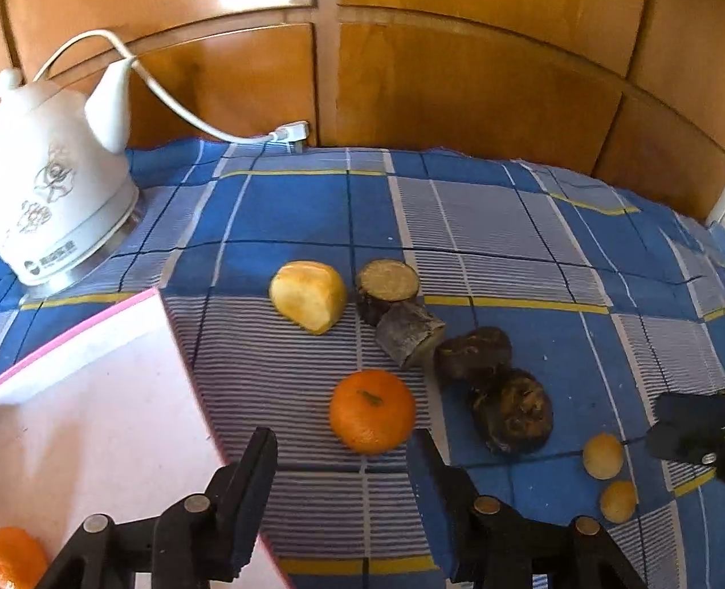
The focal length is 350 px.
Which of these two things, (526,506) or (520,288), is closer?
(526,506)

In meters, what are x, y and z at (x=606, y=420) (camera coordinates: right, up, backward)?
(0.163, -0.075, -0.178)

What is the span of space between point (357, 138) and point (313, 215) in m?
0.17

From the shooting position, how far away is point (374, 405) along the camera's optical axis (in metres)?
0.14

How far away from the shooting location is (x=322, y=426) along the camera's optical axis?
16.6cm

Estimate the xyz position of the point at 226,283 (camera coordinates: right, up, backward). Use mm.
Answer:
(-90, 9, -221)

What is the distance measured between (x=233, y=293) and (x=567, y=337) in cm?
23.1

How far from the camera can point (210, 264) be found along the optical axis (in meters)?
0.23

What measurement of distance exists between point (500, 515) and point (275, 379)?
0.14 metres

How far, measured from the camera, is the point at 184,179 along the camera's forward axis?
321 mm

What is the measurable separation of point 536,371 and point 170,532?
0.692 feet

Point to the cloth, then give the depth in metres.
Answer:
[541, 231], 0.296 metres

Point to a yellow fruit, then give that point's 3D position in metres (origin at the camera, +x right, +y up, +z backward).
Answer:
(308, 303), at (-0.030, -0.005, -0.194)

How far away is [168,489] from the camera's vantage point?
5.14 inches

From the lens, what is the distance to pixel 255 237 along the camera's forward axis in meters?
0.25

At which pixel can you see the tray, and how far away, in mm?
(74, 358), 162 mm

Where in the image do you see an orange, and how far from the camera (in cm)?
(372,411), 14.1 cm

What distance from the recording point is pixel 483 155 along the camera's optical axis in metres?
0.41

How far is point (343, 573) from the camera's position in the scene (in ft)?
0.38

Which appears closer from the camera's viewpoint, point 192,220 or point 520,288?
point 520,288

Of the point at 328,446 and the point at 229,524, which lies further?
the point at 328,446

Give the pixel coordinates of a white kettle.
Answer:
(41, 198)
